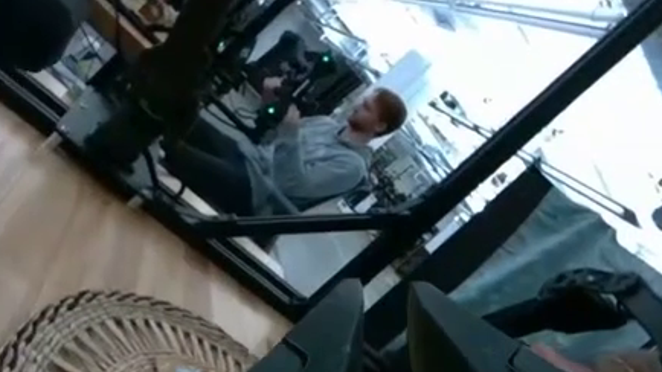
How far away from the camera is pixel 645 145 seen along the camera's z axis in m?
3.169

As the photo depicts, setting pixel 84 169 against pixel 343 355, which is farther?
pixel 84 169

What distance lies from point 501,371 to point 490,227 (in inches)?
99.44

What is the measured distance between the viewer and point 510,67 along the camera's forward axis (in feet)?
13.779

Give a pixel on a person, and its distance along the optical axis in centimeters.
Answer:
[324, 157], 217.8 centimeters

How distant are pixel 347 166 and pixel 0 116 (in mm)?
1726

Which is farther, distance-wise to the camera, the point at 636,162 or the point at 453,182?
the point at 636,162

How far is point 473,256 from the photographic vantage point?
2442 mm

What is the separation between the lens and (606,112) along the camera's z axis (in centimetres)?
327.9

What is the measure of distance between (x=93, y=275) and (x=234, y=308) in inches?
8.11

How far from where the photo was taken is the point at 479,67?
4.350m

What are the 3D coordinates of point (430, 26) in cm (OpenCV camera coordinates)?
(89.9, -142.2, 449.3)

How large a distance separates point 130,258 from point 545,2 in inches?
154.70

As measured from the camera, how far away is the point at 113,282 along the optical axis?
0.439 meters

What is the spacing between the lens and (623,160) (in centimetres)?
338.6

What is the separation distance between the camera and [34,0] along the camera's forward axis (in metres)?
0.178

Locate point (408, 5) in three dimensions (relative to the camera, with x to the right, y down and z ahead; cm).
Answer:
(68.8, -159.8, 447.0)

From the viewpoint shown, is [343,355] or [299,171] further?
[299,171]
